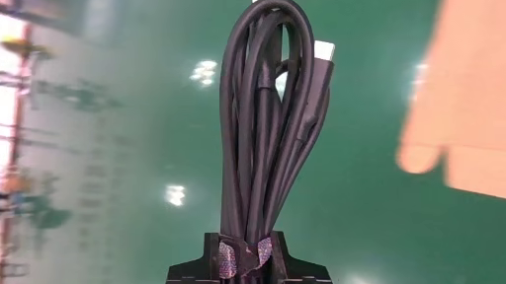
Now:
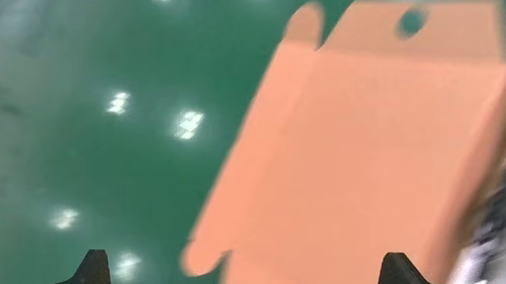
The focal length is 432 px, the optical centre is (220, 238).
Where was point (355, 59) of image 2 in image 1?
out of view
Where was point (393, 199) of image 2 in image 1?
out of view
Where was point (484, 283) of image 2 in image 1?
out of view
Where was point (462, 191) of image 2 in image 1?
out of view
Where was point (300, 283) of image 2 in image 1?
out of view
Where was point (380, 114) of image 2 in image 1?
out of view
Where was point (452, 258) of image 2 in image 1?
out of view
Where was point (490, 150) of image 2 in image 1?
out of view
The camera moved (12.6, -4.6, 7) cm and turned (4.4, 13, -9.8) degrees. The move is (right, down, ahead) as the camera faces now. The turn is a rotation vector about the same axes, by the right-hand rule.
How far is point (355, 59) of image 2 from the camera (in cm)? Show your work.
Match in image 1: out of view, so can't triangulate
Estimated depth ≈ 39.9 cm
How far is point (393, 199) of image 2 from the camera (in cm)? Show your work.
Match in image 1: out of view, so can't triangulate
Estimated depth ≈ 34.8 cm
